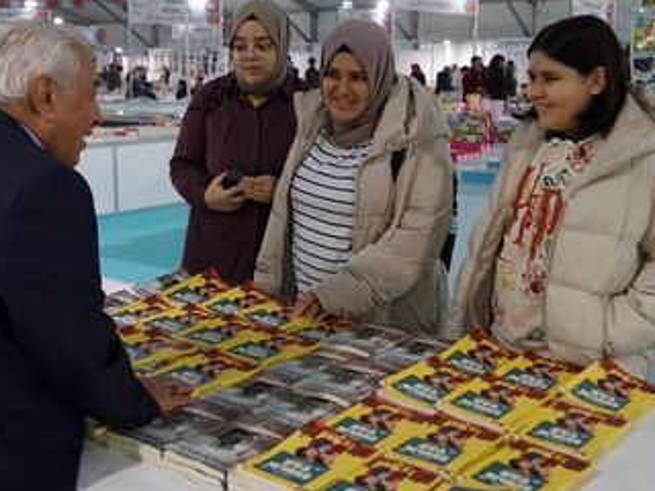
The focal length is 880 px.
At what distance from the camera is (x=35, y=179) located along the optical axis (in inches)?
49.7

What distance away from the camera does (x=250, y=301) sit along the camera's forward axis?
236 cm

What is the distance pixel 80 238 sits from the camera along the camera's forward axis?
133cm

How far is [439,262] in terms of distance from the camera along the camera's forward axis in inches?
103

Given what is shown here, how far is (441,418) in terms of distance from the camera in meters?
1.62

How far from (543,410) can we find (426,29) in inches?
1054

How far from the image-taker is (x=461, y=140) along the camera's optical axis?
22.7ft

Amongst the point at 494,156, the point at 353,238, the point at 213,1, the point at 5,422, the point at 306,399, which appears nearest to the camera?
the point at 5,422

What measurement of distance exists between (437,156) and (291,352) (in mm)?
698

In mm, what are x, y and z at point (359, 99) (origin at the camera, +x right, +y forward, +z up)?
(83, 2337, 390)

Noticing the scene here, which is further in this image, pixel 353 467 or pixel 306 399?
pixel 306 399

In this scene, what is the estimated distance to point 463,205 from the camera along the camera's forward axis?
5.39 meters

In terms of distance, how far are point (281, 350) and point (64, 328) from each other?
2.45 feet

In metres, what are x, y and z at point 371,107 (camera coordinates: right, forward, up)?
(0.12, 2.37, 0.37)

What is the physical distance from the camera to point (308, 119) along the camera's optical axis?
8.16 feet

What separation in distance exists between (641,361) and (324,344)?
711 mm

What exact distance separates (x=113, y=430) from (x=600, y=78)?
1.28 meters

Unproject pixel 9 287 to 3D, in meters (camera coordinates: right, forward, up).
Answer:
(-0.47, 1.27, -0.06)

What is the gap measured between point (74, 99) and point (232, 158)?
1.26 m

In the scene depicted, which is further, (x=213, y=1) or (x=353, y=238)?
(x=213, y=1)

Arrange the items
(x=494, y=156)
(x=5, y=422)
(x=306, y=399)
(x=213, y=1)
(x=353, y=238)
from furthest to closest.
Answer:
(x=213, y=1)
(x=494, y=156)
(x=353, y=238)
(x=306, y=399)
(x=5, y=422)

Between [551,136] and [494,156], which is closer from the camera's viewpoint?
[551,136]

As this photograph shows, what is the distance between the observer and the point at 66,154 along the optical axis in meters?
1.47
